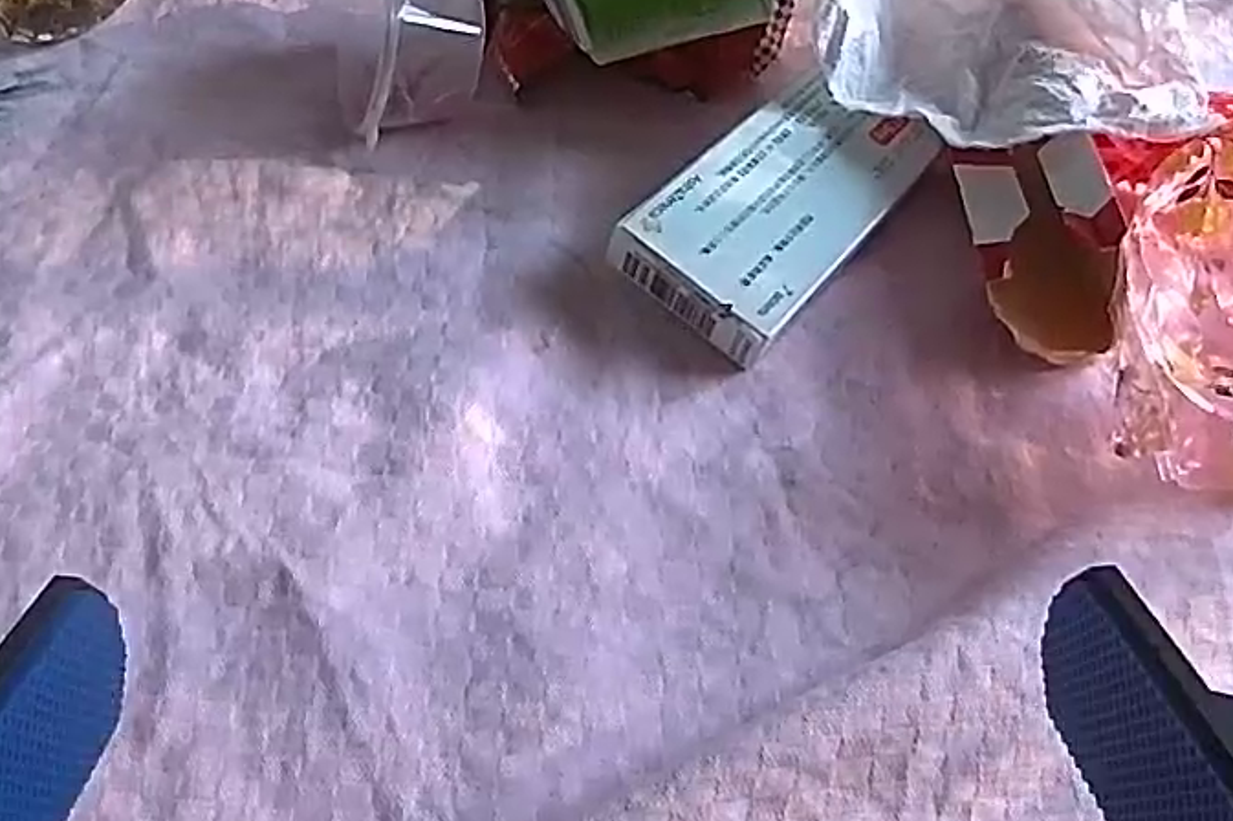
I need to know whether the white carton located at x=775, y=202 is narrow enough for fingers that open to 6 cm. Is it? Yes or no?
Yes.
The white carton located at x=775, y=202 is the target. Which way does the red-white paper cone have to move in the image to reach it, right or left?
Left.
